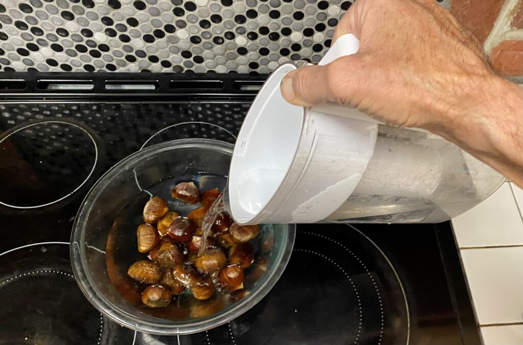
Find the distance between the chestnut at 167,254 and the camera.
60.2 cm

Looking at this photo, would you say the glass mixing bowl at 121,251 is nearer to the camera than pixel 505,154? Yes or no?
no

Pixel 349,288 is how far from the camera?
59.8 cm

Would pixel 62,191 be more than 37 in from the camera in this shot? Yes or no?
no

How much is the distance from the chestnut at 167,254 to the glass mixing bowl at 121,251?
5.9 cm

